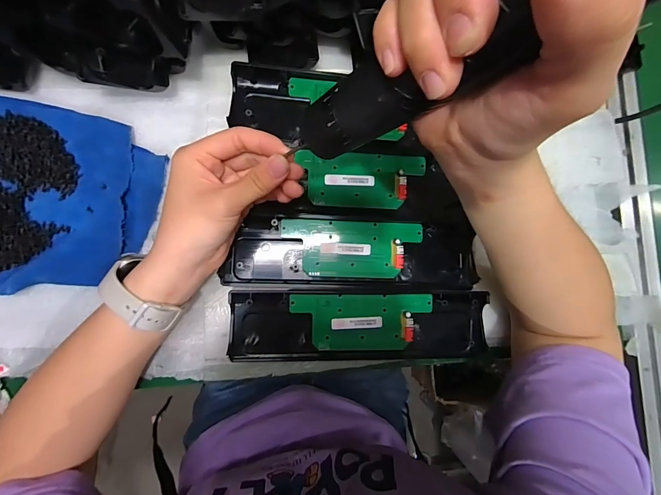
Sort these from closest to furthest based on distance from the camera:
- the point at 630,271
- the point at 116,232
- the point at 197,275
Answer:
1. the point at 197,275
2. the point at 116,232
3. the point at 630,271

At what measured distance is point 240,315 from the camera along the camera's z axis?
0.30 metres

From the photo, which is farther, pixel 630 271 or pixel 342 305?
pixel 630 271

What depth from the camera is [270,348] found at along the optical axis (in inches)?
12.23

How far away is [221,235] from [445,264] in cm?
22.3

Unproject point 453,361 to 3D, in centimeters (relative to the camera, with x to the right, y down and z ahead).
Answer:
(12.8, 11.9, 33.9)

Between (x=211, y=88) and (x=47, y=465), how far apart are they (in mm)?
344

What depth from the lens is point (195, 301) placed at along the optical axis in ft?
1.00

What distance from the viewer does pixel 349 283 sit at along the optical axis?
321mm

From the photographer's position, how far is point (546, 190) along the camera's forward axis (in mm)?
188

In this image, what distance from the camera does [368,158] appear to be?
0.33 m

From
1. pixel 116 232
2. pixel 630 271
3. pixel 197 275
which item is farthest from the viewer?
pixel 630 271

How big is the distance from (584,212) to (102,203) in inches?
19.47

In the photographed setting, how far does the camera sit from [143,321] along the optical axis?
9.31 inches

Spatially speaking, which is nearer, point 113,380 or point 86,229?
point 113,380

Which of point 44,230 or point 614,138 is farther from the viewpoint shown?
point 614,138

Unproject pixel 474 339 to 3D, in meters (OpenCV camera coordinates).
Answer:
(0.145, 0.093, 0.328)

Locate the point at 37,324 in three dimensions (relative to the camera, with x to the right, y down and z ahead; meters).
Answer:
(-0.265, 0.070, 0.294)

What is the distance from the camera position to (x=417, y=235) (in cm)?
32.4

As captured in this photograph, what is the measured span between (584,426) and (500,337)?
0.394 feet

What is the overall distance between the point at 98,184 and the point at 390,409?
46.5 cm

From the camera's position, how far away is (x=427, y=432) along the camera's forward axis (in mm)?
1090

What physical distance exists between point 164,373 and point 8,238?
179 mm
